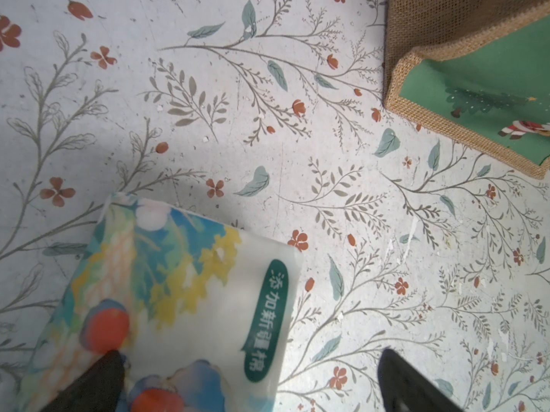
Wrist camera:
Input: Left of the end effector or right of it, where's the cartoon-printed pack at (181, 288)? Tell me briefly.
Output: Confirmed: left.
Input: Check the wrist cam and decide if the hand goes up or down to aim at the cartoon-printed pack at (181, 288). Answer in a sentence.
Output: Shift up.
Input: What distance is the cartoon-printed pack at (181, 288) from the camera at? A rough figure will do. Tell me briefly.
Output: Maybe 10 centimetres.
